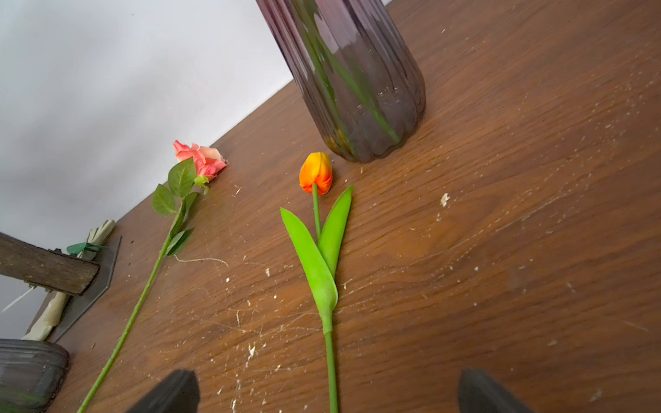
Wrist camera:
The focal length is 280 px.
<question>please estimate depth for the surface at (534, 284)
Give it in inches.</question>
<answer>6.1 inches.</answer>
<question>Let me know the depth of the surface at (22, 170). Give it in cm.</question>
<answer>57.2 centimeters.</answer>
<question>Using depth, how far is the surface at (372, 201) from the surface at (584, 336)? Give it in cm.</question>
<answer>15.3 centimeters.</answer>
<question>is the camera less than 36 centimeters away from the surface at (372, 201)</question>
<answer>Yes.</answer>
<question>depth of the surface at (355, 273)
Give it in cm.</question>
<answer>21.7 centimeters.</answer>
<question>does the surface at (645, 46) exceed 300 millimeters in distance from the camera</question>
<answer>No.</answer>
